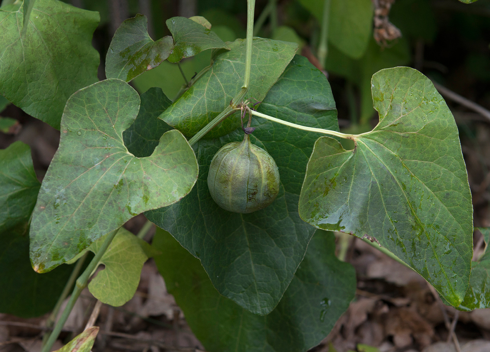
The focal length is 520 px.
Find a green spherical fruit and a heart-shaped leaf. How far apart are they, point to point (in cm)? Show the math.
Green spherical fruit: at (243, 177), depth ≈ 19.7 cm
Heart-shaped leaf: at (266, 230), depth ≈ 22.8 cm
Gap across the image ≈ 2.6 cm
Depth gap = 22.8 - 19.7 = 3.1 cm
Distance = √(gap across the image² + depth gap²) = √(2.6² + 3.1²) = 4.0 cm
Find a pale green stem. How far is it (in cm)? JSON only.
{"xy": [305, 127], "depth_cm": 19.8}
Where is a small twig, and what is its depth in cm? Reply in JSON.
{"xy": [94, 315], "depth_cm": 23.3}
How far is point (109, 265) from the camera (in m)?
0.233
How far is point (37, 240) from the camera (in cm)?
17.6
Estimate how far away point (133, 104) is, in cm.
19.4
